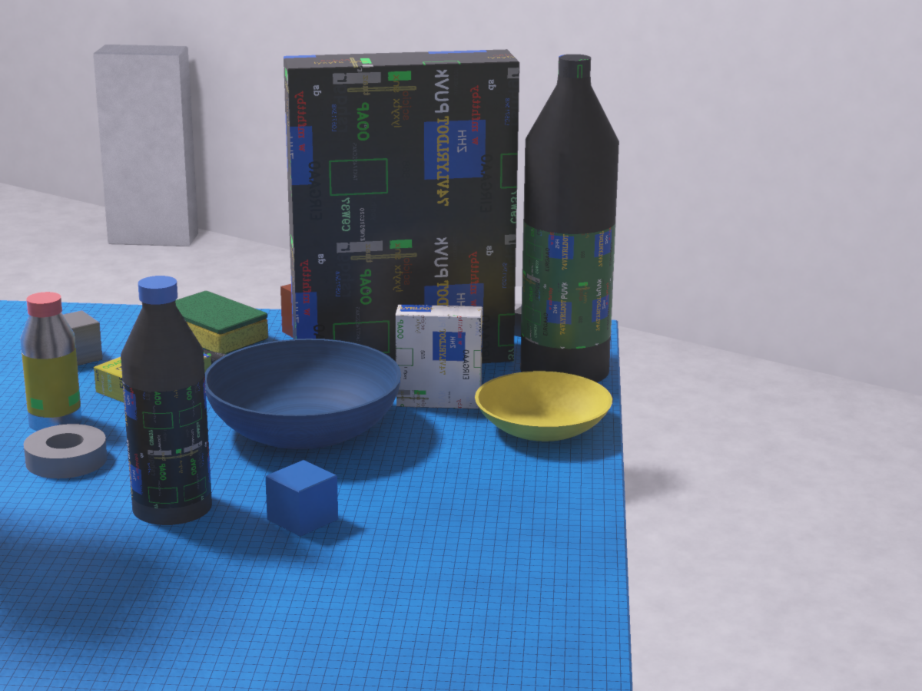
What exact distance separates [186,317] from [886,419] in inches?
90.42

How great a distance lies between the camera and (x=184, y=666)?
44.82 inches

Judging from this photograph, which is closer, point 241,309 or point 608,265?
point 608,265

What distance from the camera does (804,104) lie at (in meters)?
3.68

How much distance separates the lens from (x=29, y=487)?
54.61 inches

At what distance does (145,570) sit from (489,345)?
496mm

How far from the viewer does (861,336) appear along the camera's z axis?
3780 mm

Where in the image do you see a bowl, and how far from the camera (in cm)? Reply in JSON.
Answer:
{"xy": [302, 391], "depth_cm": 154.8}

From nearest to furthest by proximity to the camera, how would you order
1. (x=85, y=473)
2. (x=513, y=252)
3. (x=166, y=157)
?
(x=85, y=473) → (x=513, y=252) → (x=166, y=157)

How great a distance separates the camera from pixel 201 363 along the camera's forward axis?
1303mm

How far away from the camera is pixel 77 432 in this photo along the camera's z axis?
144.4 cm

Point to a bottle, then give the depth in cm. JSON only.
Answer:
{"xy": [569, 229], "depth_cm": 153.2}

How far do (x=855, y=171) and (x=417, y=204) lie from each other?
2298 millimetres

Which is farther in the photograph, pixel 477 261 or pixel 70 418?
pixel 477 261

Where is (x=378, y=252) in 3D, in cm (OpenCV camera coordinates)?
(-7.9, -8.9, 158.3)

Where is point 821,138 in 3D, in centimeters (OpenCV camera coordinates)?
(80.4, -46.2, 368.4)

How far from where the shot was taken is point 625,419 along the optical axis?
3613 millimetres

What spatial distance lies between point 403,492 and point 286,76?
0.41 m

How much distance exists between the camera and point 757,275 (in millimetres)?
3879
